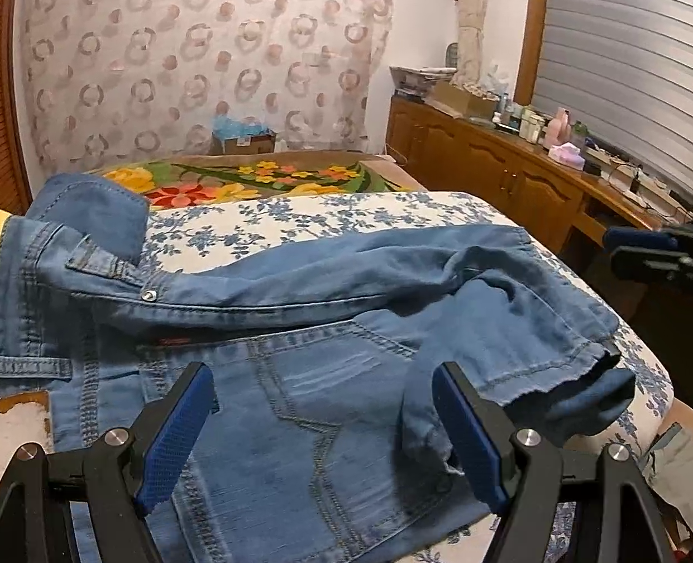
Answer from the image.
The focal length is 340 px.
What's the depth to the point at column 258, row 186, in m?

It's 1.116 metres away.

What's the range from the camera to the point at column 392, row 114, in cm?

207.1 centimetres, roughly.

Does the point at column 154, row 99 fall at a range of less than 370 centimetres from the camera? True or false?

True

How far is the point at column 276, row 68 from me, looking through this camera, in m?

Roughly 1.671 metres from the viewpoint.

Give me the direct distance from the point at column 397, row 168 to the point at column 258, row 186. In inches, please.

Roughly 25.7 inches.

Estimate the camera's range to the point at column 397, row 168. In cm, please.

Maybe 146.8 centimetres.

